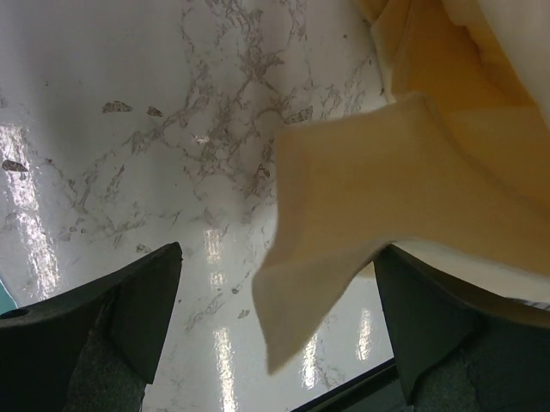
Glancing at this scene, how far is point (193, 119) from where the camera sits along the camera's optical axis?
0.716 feet

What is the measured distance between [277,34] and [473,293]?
0.683ft

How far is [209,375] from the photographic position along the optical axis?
28.3cm

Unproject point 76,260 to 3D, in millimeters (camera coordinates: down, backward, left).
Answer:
(33, -206, 126)

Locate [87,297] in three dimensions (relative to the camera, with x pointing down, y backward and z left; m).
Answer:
(0.023, -0.085, 0.049)

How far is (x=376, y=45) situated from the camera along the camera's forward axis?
0.272 metres

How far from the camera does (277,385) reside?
328 mm

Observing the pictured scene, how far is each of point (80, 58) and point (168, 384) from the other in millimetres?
238

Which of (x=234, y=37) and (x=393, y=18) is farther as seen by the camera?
(x=393, y=18)

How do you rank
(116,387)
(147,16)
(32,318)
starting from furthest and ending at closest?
(147,16) → (116,387) → (32,318)

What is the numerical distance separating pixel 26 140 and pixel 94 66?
54 mm

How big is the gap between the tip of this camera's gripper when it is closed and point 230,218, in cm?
10.9

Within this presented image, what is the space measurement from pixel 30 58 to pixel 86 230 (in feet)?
0.317

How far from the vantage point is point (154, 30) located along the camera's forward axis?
0.193 m

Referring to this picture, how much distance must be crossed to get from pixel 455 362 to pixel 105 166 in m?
0.199

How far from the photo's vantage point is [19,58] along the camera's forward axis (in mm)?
167

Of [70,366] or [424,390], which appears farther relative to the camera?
[424,390]

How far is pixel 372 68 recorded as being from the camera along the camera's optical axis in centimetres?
27.9

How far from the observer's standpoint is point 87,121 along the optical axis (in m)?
0.189

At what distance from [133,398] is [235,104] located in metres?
0.182

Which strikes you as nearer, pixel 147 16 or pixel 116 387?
pixel 116 387

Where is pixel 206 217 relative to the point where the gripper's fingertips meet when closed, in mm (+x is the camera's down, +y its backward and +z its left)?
(-11, -93, 51)

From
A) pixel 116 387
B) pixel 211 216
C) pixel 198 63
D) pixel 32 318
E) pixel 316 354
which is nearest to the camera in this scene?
pixel 32 318

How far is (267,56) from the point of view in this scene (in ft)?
0.758

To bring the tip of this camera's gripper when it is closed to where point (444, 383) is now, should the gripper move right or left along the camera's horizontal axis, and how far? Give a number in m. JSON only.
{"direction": "right", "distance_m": 0.044}

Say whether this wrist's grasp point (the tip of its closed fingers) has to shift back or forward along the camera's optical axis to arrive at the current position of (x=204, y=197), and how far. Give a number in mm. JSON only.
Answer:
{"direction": "forward", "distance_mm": 88}

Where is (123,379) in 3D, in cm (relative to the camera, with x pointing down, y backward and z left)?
(4.9, -9.4, 4.4)
